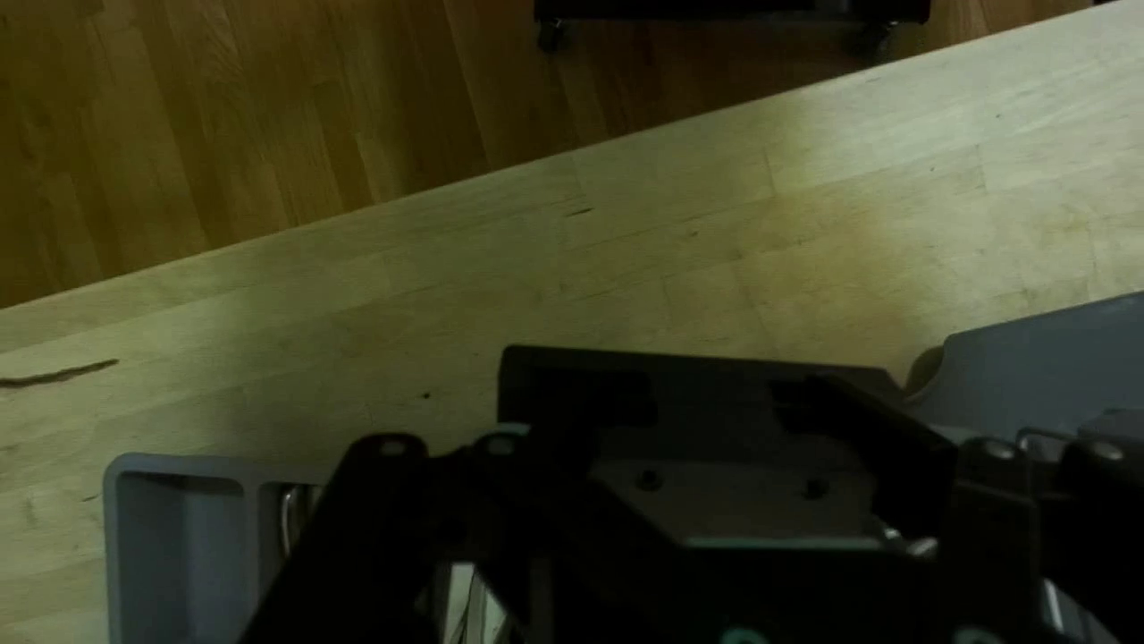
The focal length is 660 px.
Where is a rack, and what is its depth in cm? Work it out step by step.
Pixel: (1055, 367)
Opposite edges: (1020, 319), (1045, 429)
Span in the image = √((1045 − 1020)² + (429 − 319)²) = 113 px
Actual span ≈ 4.7 cm
Distance = focal length × actual span ÷ span in the image = 660 × 4.7 ÷ 113 = 27.5 cm
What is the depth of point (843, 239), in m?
0.30
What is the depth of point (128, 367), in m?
0.33
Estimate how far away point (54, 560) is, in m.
0.35
